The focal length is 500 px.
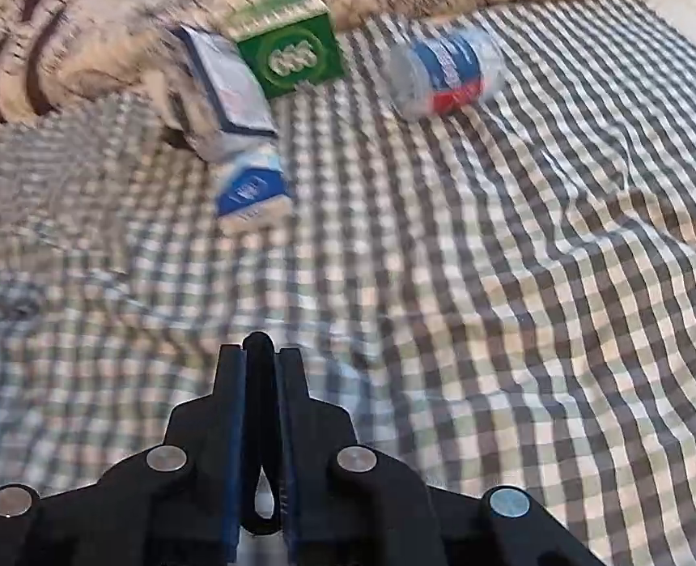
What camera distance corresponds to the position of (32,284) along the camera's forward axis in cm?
32.8

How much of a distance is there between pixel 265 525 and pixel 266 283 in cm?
21.6

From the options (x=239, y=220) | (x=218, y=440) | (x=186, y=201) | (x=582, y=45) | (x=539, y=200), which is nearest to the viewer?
(x=218, y=440)

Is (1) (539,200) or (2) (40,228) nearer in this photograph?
(1) (539,200)

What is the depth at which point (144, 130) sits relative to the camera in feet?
1.482

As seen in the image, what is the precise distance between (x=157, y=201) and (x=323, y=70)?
0.628ft

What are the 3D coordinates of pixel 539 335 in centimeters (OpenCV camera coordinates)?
(10.1, 2.9, 24.8)

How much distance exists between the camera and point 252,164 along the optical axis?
1.155 feet

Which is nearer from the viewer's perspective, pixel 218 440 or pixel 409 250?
pixel 218 440

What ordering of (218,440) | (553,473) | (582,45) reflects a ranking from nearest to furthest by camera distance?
(218,440)
(553,473)
(582,45)

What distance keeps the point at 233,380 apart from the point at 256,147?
299 mm

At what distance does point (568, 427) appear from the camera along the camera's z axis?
21.3 centimetres

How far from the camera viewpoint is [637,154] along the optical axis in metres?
0.320

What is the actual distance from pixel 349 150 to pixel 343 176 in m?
0.030

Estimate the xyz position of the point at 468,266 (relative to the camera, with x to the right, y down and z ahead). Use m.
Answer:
(0.068, -0.008, 0.279)

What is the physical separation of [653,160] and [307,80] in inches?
12.09

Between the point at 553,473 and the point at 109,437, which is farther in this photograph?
the point at 109,437

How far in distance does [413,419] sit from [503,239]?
0.122 meters

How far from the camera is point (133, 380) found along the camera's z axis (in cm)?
26.7

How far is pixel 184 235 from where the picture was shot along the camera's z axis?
1.126 feet

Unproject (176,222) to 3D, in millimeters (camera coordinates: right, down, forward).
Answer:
(-126, -44, 352)

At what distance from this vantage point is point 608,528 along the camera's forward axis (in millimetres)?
180

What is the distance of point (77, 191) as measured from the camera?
0.404 m
